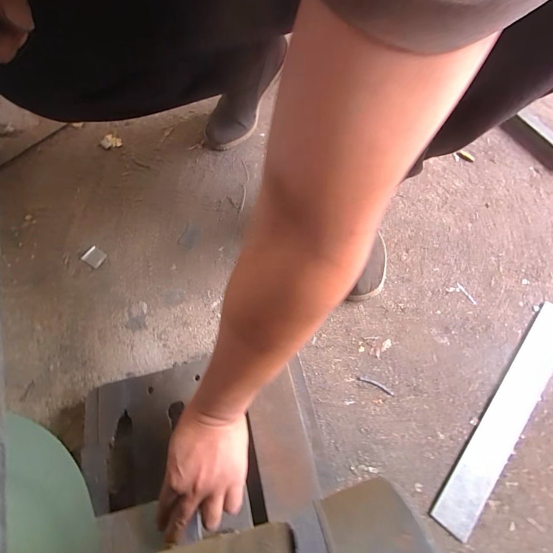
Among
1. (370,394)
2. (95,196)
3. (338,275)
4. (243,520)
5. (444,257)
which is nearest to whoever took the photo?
(338,275)

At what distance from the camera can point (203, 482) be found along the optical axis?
30.8 cm

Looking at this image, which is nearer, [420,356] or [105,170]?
[420,356]

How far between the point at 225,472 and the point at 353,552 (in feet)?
0.700

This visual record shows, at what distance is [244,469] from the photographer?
1.089ft

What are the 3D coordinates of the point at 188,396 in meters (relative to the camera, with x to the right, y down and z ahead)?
(-0.125, 0.170, 0.414)

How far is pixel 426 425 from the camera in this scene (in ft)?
1.472

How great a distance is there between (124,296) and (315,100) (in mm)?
513

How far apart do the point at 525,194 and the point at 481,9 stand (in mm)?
670

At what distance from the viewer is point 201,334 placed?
50.4cm

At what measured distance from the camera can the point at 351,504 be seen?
0.563 feet

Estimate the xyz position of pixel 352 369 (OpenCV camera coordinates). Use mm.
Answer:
(124, 152, 480)

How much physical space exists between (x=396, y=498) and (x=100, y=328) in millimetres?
515

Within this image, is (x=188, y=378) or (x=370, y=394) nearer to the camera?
(x=188, y=378)

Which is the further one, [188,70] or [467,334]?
[467,334]

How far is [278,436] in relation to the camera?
39.0 cm

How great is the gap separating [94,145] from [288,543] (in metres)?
0.817

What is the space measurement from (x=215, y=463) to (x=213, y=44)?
21.90 inches

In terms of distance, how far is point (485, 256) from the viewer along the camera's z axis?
551 mm

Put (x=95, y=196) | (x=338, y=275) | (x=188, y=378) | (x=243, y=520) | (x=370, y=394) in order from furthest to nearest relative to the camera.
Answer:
(x=95, y=196)
(x=370, y=394)
(x=188, y=378)
(x=243, y=520)
(x=338, y=275)

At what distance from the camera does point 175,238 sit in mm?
579

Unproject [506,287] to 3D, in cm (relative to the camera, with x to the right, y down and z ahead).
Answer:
(41.3, 2.0, 53.0)

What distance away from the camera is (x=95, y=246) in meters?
0.577
